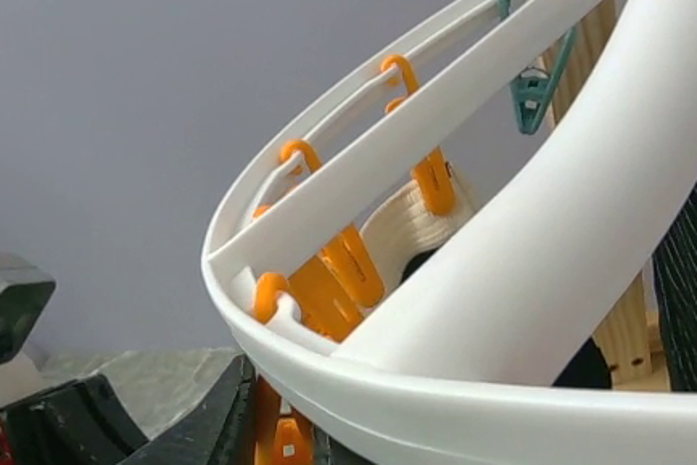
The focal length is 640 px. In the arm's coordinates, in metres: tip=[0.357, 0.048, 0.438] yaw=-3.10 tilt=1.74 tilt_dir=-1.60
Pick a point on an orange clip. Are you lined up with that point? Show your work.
Orange clip: at (268, 440)
Going straight down, the gripper lands at: (286, 374)
Error right in the picture ≈ -0.003 m
Error up in the picture ≈ -0.019 m
Picture right, in the arm's axes = (cos(yaw), sin(yaw)) = (cos(-3.10), sin(-3.10)) = (-0.999, -0.042)
Picture up, in the arm's axes = (-sin(yaw), cos(yaw)) = (0.042, -0.999)
Move = error right * picture right + error up * picture up = -0.003 * (-0.999, -0.042) + (-0.019) * (0.042, -0.999) = (0.002, 0.019) m
New position = tip + move = (0.357, 0.048) + (0.002, 0.019) = (0.359, 0.067) m
Distance to move = sqrt(0.002^2 + 0.019^2) = 0.019 m
Lined up (within 0.02 m)? 0.019 < 0.02, so yes
